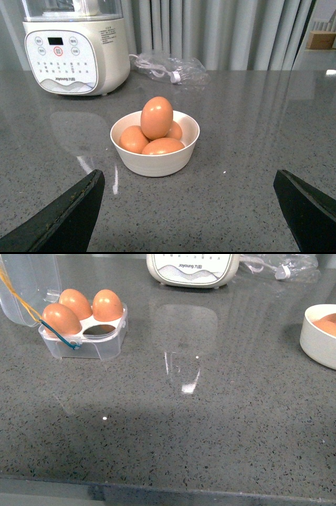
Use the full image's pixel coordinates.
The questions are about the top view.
The white bowl @ (154, 160) within 6 cm of the fingers' ends?
a) Yes
b) No
b
Measure the sideways offset of the top egg @ (156, 117) from the jaws.
a) left by 2.3 cm
b) right by 2.3 cm
a
How far past the fingertips, in the pointing direction, is the top egg @ (156, 117)?
a) 7.6 cm
b) 15.5 cm
b
